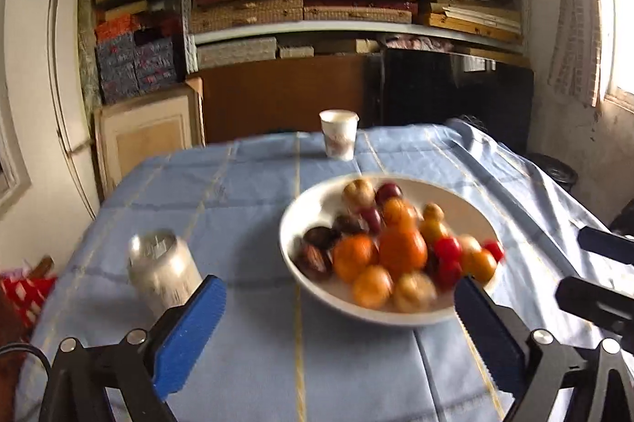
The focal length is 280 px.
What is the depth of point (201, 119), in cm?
116.7
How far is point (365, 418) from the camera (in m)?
0.168
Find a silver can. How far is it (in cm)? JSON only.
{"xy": [163, 269], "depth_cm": 18.9}
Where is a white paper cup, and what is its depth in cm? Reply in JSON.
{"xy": [339, 135], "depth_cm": 51.9}
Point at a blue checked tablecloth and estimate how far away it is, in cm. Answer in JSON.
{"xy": [234, 192], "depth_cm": 44.9}
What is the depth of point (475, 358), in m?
0.205
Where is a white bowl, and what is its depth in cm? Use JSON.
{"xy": [298, 219], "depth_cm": 33.8}
